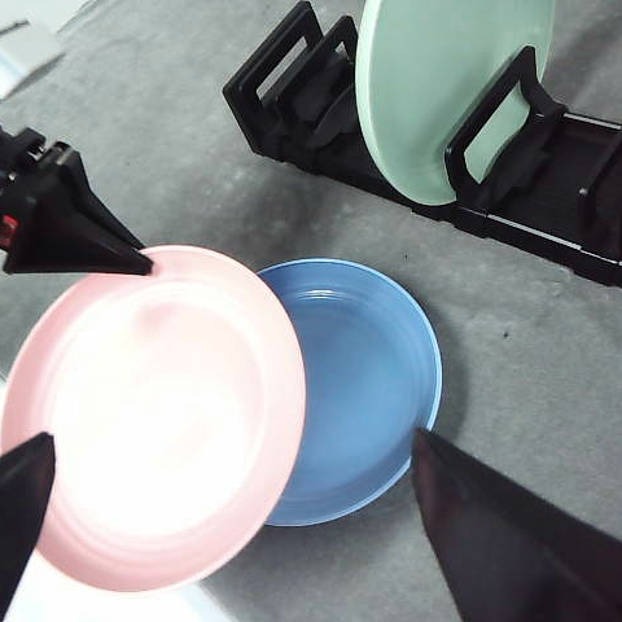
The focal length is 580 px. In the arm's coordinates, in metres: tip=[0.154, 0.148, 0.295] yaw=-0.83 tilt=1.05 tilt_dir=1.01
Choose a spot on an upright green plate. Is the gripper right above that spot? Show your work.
Upright green plate: pixel (450, 84)
Spot straight below the gripper: below the image
Error right in the image ≈ 0.084 m
Error up in the image ≈ 0.323 m
Image right, in the arm's axes = (cos(yaw), sin(yaw)) = (cos(-0.83), sin(-0.83)) = (0.675, -0.738)
Image up, in the arm's axes = (-sin(yaw), cos(yaw)) = (0.738, 0.675)
Move = error right · image right + error up · image up = 0.084 · (0.675, -0.738) + 0.323 · (0.738, 0.675) = (0.295, 0.156) m
Goal = tip + move = (0.154, 0.148) + (0.295, 0.156) = (0.449, 0.304) m
Length of the move = √(0.295² + 0.156²) = 0.334 m
Lined up (within 0.02 m)? 0.334 ≥ 0.02, so no
